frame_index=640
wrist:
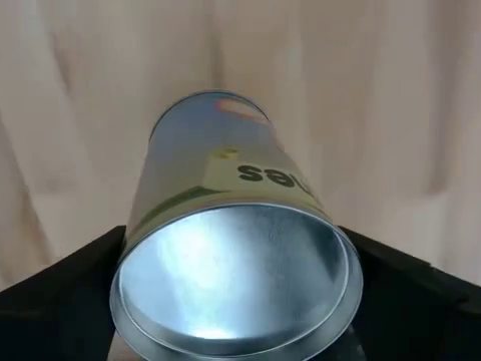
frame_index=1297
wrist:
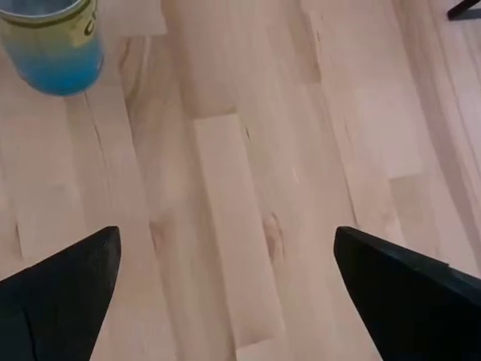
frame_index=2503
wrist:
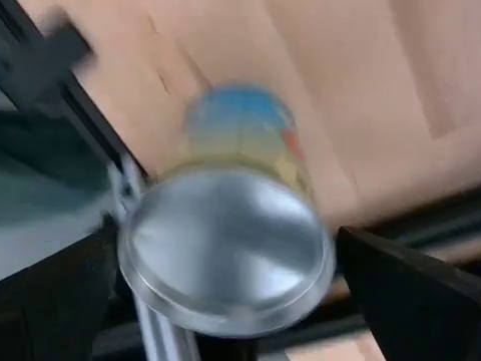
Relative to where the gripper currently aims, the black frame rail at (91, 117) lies 7.3 centimetres to the left and 2.6 centimetres up.
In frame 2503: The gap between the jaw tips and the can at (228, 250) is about 1.8 centimetres.
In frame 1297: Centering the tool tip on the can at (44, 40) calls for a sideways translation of 9.9 centimetres to the left.
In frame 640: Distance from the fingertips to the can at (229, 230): 1.8 centimetres.
